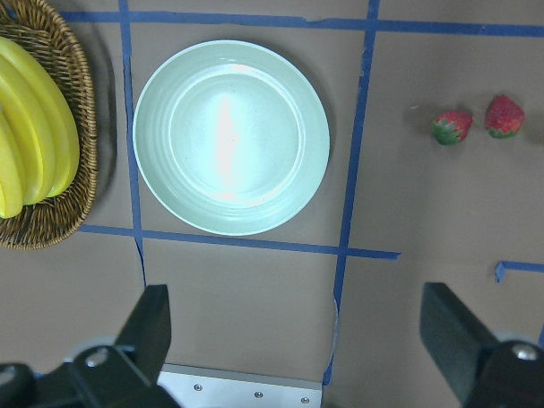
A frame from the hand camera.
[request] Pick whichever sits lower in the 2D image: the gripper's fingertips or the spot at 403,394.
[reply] The spot at 403,394
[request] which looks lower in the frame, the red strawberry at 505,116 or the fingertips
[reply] The fingertips
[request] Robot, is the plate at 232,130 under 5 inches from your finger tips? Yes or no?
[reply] No
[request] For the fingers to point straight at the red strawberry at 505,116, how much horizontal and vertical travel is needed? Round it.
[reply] Right by 8 inches, up by 2 inches
